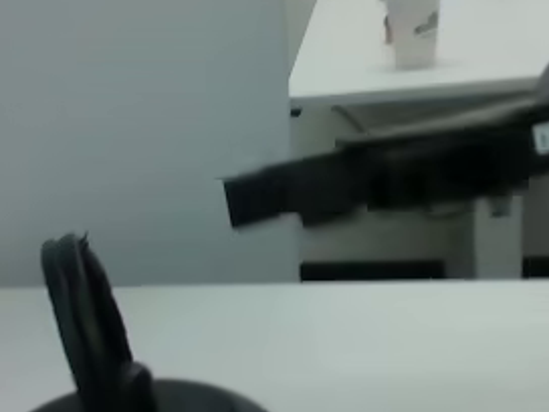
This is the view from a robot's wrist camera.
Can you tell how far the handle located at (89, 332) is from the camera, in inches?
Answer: About 16.4 in from the camera.
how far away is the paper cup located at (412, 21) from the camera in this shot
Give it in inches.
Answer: I'd estimate 70.9 in.
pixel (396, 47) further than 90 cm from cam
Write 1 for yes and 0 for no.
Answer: 1
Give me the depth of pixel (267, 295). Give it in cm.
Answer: Approximately 79.3 cm.
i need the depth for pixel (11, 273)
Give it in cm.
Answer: Its depth is about 87.0 cm.
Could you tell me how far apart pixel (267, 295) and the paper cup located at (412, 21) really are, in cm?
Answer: Roughly 107.7 cm in a straight line.
